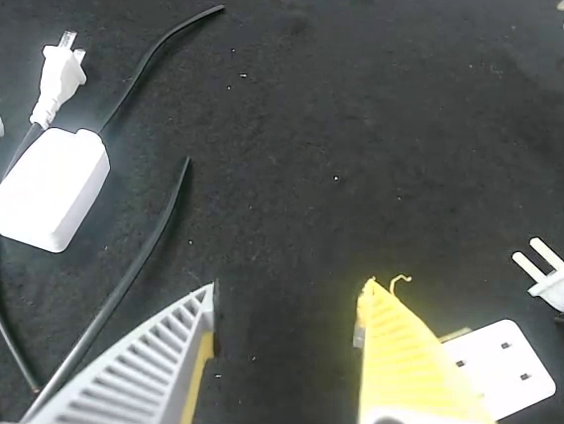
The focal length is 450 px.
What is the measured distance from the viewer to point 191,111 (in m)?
0.23

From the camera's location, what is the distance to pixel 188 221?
201 millimetres

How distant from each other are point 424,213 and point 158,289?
13.0cm

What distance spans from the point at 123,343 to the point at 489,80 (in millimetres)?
263

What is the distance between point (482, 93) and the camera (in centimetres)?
27.1

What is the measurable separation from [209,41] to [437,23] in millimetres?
150

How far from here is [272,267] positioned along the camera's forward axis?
0.643 feet

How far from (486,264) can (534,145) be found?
87 mm

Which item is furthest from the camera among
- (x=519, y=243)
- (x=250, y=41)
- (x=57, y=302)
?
(x=250, y=41)

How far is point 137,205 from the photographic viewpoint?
201 mm

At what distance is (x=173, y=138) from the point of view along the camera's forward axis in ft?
0.73

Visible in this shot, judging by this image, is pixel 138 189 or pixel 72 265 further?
pixel 138 189

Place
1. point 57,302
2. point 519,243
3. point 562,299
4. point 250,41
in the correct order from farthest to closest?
point 250,41, point 519,243, point 562,299, point 57,302

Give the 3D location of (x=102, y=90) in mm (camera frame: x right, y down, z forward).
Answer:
(-93, -63, 230)

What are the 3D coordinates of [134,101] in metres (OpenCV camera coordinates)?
(-0.076, -0.057, 0.230)

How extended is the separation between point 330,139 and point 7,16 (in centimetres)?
19.4

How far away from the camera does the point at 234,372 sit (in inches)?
6.78

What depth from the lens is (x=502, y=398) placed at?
0.546ft

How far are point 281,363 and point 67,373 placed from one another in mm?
78

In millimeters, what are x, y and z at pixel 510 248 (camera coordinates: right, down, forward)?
(108, 17, 219)

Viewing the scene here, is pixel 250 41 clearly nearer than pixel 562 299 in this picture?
No

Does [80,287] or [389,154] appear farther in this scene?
[389,154]

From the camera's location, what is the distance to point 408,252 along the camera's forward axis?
0.690 ft
